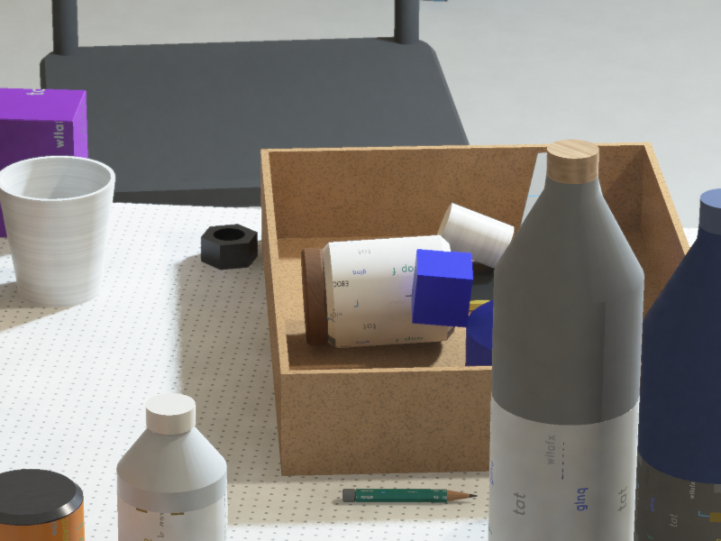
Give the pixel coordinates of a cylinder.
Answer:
(475,234)

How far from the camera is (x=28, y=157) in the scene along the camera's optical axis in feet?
8.517

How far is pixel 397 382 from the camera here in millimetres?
2237

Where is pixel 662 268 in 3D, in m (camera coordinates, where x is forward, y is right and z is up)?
(2.521, 0.225, 0.002)

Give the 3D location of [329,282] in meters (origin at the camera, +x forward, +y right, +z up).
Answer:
(2.394, -0.022, -0.009)

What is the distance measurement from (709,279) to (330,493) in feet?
1.420

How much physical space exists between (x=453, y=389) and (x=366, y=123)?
53.06 inches

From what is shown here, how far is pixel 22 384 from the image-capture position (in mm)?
2386

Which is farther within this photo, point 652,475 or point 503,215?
point 503,215

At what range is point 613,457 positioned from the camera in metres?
2.000

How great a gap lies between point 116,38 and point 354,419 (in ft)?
9.733

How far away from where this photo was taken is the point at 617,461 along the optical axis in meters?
2.004

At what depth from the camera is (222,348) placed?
2442mm

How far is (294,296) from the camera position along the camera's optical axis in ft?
8.266

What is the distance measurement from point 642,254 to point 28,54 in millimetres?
2613

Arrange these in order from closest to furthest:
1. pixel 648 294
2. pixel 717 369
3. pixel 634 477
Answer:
pixel 717 369
pixel 634 477
pixel 648 294

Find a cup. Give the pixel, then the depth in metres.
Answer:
[57, 226], 2.470 metres

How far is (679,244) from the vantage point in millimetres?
2439
